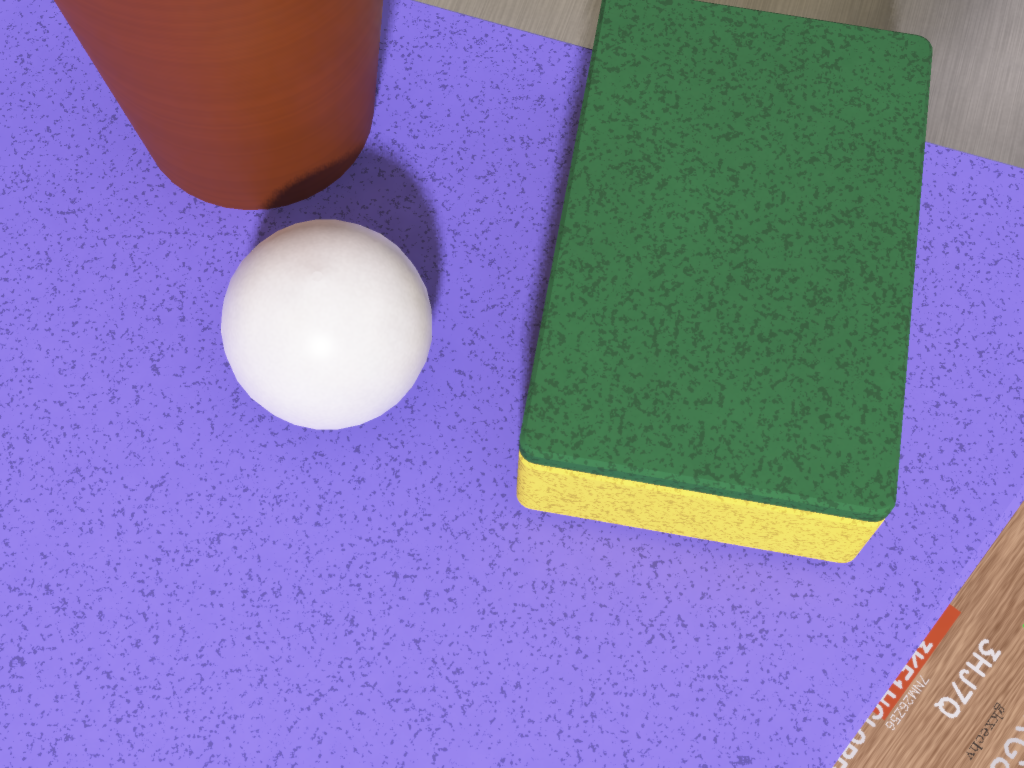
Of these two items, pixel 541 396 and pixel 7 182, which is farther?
pixel 7 182

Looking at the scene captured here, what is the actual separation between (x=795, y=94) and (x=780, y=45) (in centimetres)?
1.3

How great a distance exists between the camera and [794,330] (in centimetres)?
29.7

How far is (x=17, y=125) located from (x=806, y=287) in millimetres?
185

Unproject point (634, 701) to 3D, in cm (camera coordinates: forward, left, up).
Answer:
(30.2, -2.4, -6.3)

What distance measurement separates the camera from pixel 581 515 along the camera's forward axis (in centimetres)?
31.3

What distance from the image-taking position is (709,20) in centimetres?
32.6

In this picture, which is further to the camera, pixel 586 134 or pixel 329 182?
pixel 329 182

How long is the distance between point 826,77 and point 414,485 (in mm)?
122

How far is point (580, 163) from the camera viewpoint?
0.311 m

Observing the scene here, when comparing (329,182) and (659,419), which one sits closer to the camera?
(659,419)

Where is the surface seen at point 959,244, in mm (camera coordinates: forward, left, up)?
(345, -102, 32)

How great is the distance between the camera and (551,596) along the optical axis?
1.019 ft

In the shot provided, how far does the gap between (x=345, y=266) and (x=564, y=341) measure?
0.147ft

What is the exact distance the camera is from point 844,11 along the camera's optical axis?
369mm

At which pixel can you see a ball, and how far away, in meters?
(326,324), 0.289 meters

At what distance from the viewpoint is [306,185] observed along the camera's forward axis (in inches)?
13.38

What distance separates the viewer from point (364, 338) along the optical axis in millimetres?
291
